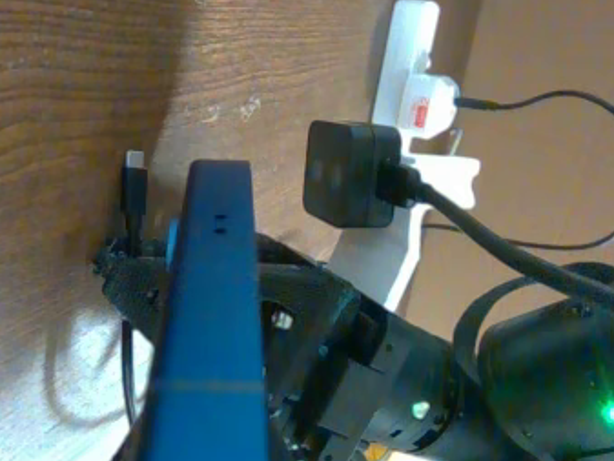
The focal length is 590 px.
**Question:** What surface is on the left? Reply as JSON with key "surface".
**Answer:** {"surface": "brown wood"}

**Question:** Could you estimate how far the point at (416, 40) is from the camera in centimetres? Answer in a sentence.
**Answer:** From the viewpoint of this photo, the point at (416, 40) is 49.6 centimetres away.

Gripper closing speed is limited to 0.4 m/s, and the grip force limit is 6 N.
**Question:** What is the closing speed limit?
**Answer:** 0.4 m/s

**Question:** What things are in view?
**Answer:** A cable with a metal-tipped connector, a black cube with a thick cord, a white power strip with a white plug, and parts of a robot arm.

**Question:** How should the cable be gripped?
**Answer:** Hold it gently by the connector's black housing, keeping clear of the metal tip.

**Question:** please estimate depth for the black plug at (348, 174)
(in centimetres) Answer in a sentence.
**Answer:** From the lens, the black plug at (348, 174) is about 24.1 centimetres away.

